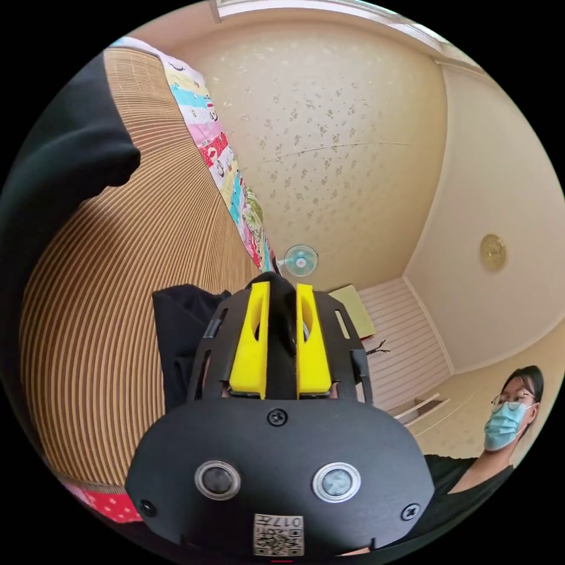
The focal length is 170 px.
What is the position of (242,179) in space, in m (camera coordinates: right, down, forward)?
(-0.413, -1.039, 1.374)

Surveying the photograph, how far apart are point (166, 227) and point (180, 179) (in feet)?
0.71

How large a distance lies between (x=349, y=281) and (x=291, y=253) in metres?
1.67

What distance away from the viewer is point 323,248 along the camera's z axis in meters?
2.38

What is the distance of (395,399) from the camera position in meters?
2.24

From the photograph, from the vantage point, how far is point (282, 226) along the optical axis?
1980mm

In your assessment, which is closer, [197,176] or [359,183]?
[197,176]

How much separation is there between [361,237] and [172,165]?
2530mm

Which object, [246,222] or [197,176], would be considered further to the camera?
[246,222]

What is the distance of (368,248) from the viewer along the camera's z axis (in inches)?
99.98

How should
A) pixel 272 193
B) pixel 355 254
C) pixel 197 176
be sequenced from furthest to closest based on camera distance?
pixel 355 254 > pixel 272 193 > pixel 197 176

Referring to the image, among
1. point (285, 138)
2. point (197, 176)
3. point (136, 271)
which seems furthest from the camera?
point (285, 138)

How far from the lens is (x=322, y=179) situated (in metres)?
1.56

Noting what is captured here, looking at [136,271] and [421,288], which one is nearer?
[136,271]

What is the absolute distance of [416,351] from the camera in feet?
8.41

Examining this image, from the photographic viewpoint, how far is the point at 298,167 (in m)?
1.42

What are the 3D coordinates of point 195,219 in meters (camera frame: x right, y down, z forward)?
(-0.293, -0.225, 0.474)

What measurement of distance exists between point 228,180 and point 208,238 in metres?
0.69

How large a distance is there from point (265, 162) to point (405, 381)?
13.025 feet

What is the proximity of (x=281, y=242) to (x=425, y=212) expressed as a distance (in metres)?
2.49

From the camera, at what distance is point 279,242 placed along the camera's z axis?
7.099ft

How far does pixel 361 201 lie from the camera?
1833 mm

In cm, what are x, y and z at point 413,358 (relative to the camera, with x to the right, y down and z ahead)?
(251.4, 137.1, 251.6)
